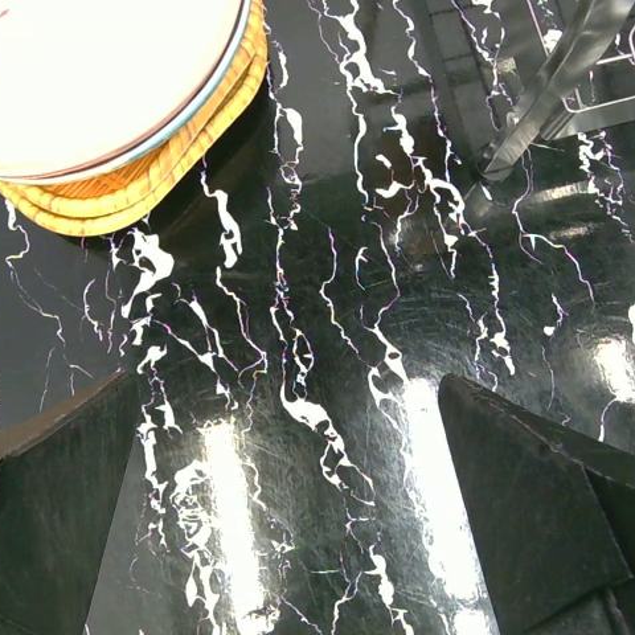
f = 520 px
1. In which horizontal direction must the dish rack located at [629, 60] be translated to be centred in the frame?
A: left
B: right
A
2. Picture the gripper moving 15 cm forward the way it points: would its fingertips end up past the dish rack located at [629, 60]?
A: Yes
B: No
B
